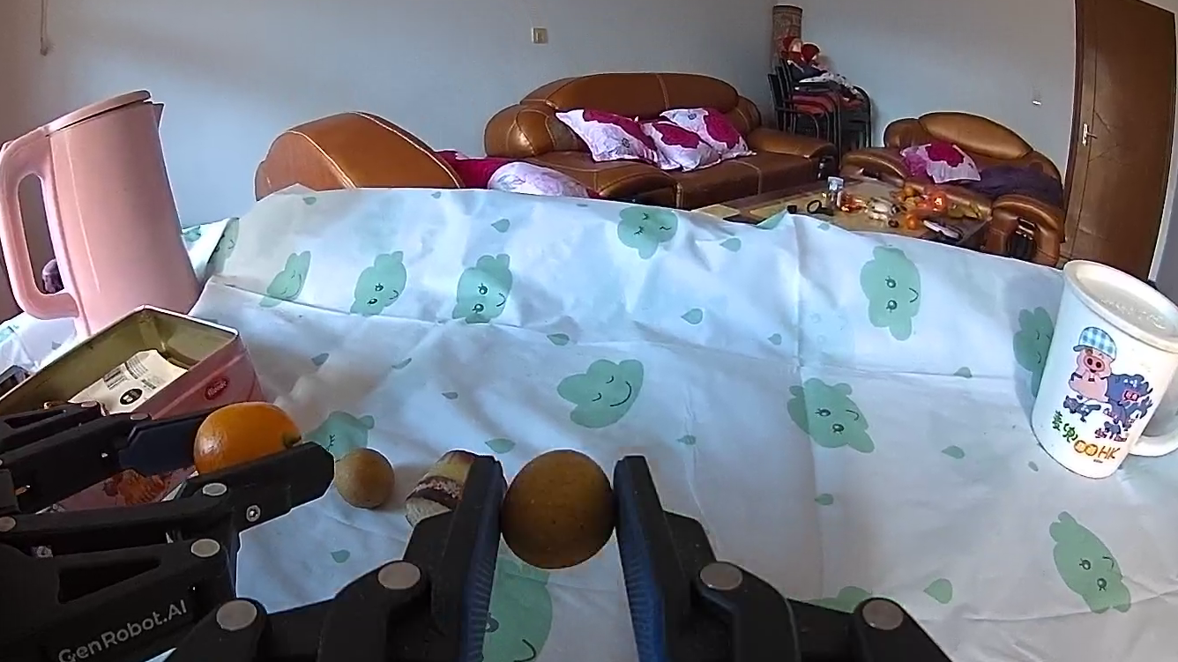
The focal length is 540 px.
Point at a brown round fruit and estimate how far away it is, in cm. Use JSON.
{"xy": [558, 511], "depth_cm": 10.7}
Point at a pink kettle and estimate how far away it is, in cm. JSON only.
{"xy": [137, 233], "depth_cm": 36.1}
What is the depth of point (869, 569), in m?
0.168
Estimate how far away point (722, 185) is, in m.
2.470
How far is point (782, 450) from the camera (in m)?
0.236
